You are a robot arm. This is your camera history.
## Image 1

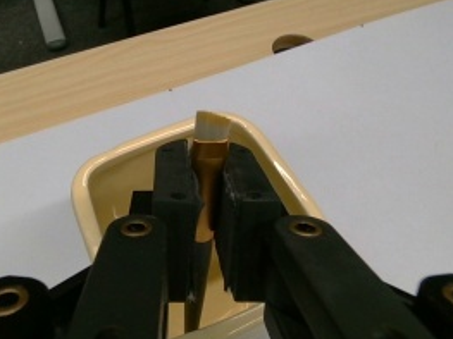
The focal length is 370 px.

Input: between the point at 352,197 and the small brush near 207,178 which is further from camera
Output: point at 352,197
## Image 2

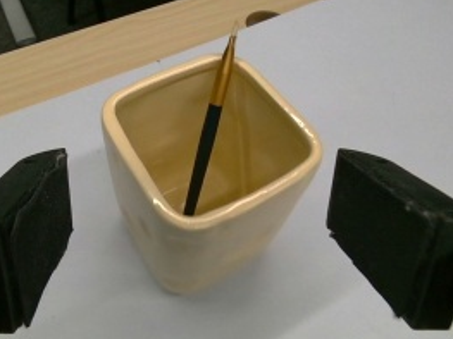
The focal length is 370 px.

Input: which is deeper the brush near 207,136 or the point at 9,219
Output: brush near 207,136
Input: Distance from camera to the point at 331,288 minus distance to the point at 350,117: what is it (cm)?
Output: -8.5
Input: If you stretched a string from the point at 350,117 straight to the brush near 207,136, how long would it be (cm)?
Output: 18.3
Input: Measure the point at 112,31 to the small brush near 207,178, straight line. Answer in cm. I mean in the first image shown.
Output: 135.5
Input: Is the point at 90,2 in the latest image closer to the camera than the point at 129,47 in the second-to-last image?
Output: no
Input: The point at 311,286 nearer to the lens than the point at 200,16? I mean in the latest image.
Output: yes
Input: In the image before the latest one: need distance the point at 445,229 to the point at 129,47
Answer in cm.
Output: 31.3
